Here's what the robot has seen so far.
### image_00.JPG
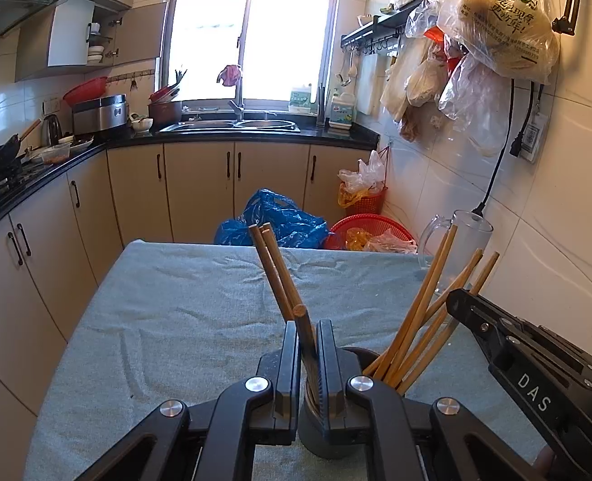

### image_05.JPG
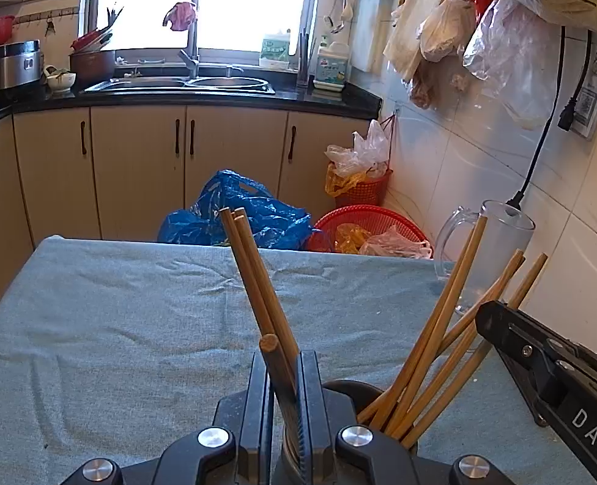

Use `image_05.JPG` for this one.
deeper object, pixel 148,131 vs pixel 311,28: pixel 311,28
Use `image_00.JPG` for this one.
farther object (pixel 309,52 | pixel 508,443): pixel 309,52
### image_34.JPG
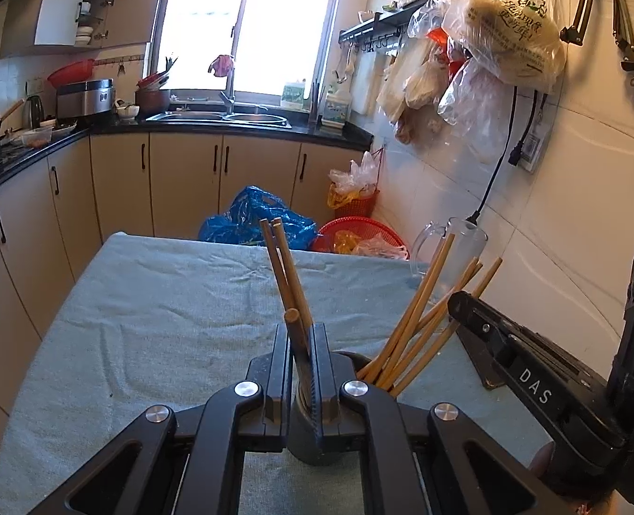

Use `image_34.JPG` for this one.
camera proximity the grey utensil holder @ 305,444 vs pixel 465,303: pixel 465,303
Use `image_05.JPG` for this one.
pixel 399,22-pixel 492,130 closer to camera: pixel 492,130
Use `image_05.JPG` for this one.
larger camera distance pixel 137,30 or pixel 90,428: pixel 137,30
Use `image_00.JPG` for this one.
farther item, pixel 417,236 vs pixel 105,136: pixel 105,136
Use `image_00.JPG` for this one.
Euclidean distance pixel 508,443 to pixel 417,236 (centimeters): 82.0
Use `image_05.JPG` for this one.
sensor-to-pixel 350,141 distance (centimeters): 140.4
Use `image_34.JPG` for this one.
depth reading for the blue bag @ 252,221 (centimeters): 85.0
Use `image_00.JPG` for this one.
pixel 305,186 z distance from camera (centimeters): 141.5
